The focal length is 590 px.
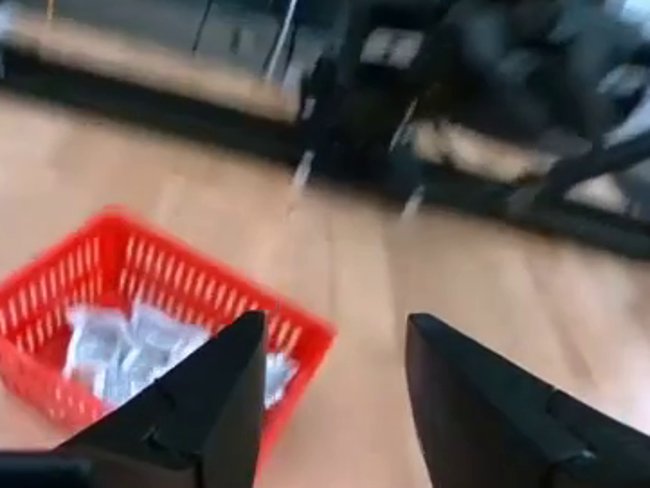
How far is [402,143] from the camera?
56.4 centimetres

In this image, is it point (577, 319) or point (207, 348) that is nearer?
point (207, 348)

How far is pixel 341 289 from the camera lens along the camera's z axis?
44.7 centimetres

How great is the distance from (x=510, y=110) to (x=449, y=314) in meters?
0.182

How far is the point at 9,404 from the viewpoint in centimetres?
29.2

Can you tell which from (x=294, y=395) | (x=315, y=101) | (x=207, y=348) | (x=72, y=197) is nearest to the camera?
(x=207, y=348)

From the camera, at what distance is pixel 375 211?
542 mm

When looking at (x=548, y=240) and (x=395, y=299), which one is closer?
(x=395, y=299)

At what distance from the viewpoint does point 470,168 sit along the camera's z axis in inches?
24.21

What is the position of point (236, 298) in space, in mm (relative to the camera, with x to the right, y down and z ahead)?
(-52, 32, 340)

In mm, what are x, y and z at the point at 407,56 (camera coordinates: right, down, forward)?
(47, -109, 342)

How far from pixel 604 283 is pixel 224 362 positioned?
56.5 cm

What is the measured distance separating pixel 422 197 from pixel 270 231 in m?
0.171

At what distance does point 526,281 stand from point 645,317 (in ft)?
0.382

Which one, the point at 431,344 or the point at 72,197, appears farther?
the point at 72,197

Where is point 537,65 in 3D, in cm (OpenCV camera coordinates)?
(12.3, -10.4, 34.6)

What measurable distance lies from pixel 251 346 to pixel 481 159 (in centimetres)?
60.5

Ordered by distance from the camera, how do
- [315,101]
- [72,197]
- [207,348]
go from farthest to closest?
1. [315,101]
2. [72,197]
3. [207,348]

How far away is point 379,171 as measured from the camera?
1.796ft

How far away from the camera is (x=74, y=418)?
278 millimetres

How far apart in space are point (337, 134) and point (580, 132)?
256 millimetres

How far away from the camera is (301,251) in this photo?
466 mm

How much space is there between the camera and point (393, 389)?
0.386 metres
